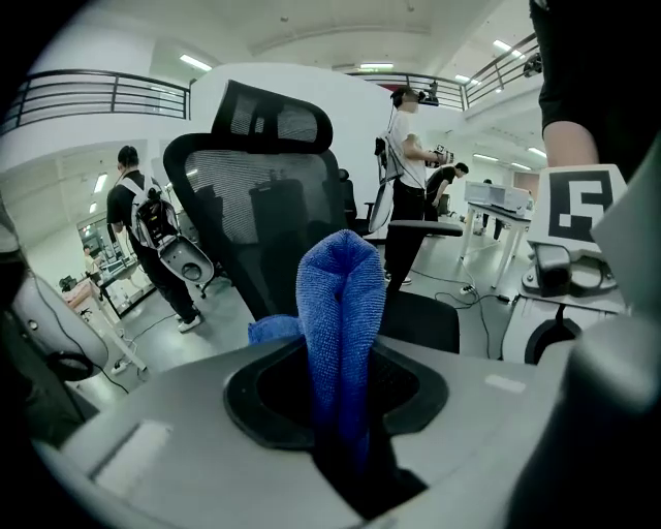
I'm checking: the folded blue cloth at (342, 294) further than 7 cm from the camera? True or false?
True
Camera-to-surface at (437, 255) range (cm)? Round it. Tell me briefly.
Close to 193 cm.
In terms of distance from the camera, by what margin does the surface at (294, 176) exceed the chair at (258, 217) (cm)? Round it. Tell me briefly.
Estimated 8 cm.
